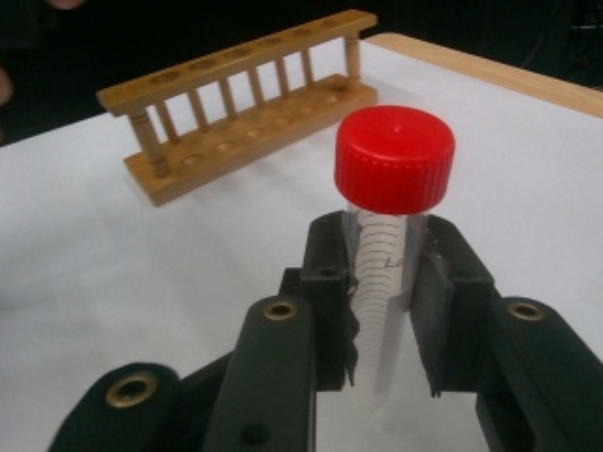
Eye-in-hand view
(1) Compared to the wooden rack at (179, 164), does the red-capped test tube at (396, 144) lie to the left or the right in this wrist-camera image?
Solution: right
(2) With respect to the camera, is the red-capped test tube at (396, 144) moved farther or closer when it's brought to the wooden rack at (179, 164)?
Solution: farther
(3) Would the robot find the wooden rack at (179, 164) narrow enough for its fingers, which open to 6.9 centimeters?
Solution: no
